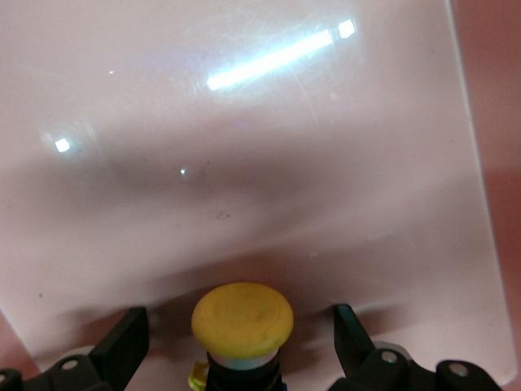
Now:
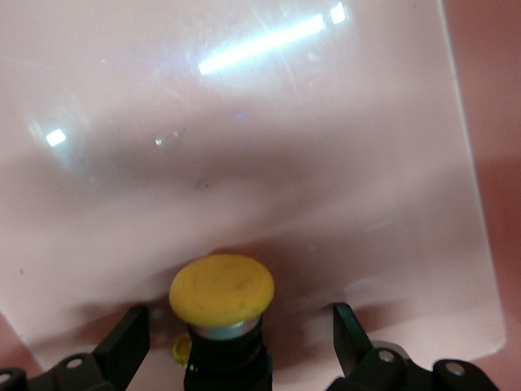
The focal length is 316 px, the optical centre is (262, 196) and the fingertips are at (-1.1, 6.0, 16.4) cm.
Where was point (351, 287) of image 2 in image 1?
[353, 291]
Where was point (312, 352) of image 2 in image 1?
[313, 355]
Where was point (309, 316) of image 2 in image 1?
[310, 319]
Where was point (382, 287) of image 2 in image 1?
[385, 292]
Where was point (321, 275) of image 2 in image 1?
[322, 280]
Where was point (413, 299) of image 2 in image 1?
[416, 303]
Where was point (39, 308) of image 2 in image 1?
[39, 311]
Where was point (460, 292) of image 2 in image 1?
[465, 297]
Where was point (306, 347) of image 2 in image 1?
[308, 350]
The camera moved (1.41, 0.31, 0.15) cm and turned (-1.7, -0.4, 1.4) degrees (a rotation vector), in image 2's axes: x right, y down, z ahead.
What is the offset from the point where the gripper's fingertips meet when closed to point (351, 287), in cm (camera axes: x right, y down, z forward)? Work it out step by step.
Match in image 1: (353, 291)
Lens distortion: small
With the camera's turn undone = (353, 291) rotated by (1.7, 0.4, -1.4) degrees = (357, 279)
Parallax in y = 279 - 287 = -8 px, too small to triangulate
Depth by eye ≈ 14.6 cm
Right of the camera = (x - centre x) * depth / focal length = (351 - 262) * 14.6 / 316 = 4.1 cm
Down from the camera = (y - centre y) * depth / focal length = (287 - 196) * 14.6 / 316 = 4.2 cm
From the fingertips = (right, down, depth) - fingertips = (4.1, 4.2, 14.6) - (-1.1, 6.0, 16.4) = (5.2, -1.8, -1.8) cm
Would closing now pinch that exact spot? no
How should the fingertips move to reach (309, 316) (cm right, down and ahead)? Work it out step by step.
Match in image 1: (310, 319)
Lens distortion: small
With the camera's turn undone = (310, 319) rotated by (1.7, 0.4, -1.4) degrees = (315, 307)
Parallax in y = 307 - 316 = -9 px, too small to triangulate
Depth by eye ≈ 15.0 cm
Right of the camera = (x - centre x) * depth / focal length = (309 - 262) * 15.0 / 316 = 2.2 cm
Down from the camera = (y - centre y) * depth / focal length = (316 - 196) * 15.0 / 316 = 5.7 cm
From the fingertips = (right, down, depth) - fingertips = (2.2, 5.7, 15.0) - (-1.1, 6.0, 16.4) = (3.3, -0.3, -1.4) cm
Would closing now pinch that exact spot? maybe
